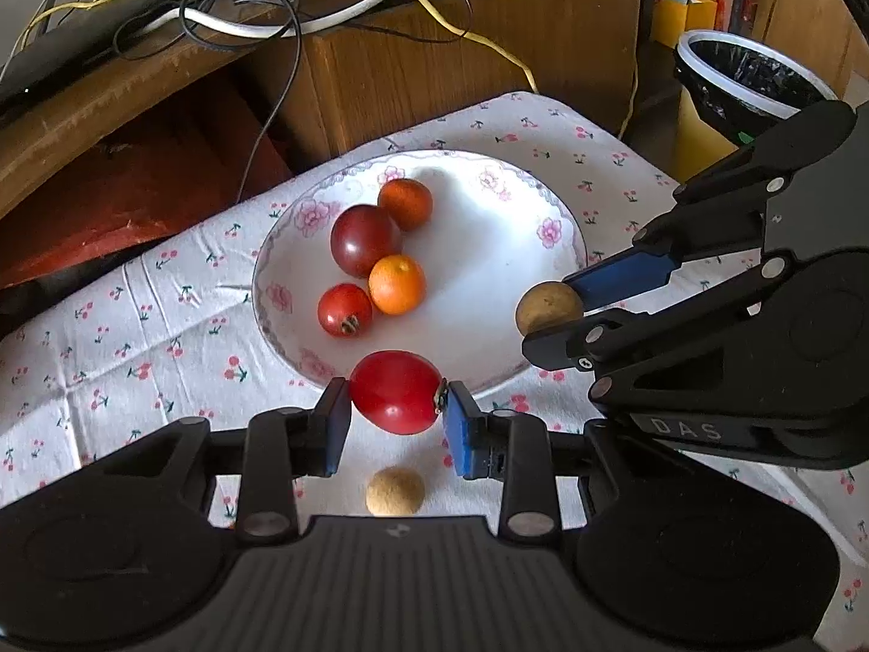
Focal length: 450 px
- If the photo were flipped horizontally, which side would the lined bin at <752, 77> be on, right or left?
- left
- Suppose another picture is butted against this photo's left edge. Is the lined bin at <752, 77> nearer that shared border than the opposite edge?
- no
